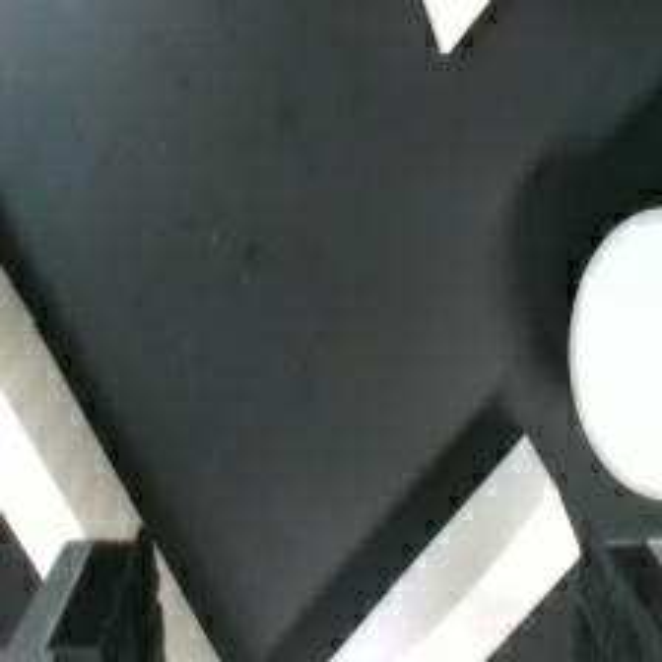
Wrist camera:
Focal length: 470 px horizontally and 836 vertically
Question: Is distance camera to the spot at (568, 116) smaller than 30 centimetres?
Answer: Yes

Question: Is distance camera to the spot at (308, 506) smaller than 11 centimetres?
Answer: No

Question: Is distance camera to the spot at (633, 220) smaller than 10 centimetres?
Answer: No

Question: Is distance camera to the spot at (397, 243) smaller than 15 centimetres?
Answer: No

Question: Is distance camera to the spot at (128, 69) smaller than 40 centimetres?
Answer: Yes

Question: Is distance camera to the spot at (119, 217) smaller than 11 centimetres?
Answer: No

